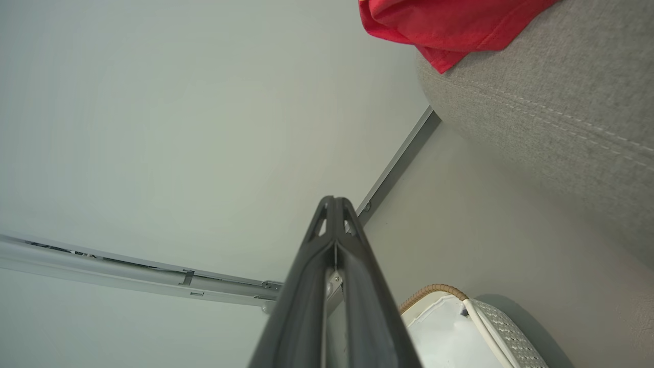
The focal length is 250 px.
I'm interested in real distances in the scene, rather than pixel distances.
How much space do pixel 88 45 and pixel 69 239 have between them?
0.545m

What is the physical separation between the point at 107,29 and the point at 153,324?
667 millimetres

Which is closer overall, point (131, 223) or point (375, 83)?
point (375, 83)

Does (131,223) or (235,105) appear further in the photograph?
(131,223)

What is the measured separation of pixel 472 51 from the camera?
0.754ft

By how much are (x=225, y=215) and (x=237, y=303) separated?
0.278 metres

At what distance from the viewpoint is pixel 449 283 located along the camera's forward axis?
538 millimetres

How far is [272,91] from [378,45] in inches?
10.52

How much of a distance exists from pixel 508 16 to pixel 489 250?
1.464 ft

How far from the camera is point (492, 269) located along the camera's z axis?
1.542ft

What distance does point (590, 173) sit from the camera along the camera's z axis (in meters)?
0.152

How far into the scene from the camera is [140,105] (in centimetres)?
53.8

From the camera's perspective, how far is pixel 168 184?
652 millimetres

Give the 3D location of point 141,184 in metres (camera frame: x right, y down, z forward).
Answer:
(-0.477, 0.004, 0.634)

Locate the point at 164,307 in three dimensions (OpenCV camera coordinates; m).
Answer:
(-0.432, 0.334, 0.654)

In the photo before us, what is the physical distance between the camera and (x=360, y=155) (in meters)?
0.714

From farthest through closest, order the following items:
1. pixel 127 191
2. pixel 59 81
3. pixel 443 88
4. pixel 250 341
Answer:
pixel 250 341, pixel 127 191, pixel 59 81, pixel 443 88

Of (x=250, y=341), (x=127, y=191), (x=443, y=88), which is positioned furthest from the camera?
(x=250, y=341)

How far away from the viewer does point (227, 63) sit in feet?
1.757

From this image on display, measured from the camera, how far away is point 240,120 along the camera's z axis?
0.604 m

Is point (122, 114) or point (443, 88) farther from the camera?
point (122, 114)

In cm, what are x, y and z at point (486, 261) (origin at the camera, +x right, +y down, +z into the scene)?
(31.5, 15.4, 48.5)

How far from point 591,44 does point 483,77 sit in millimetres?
87
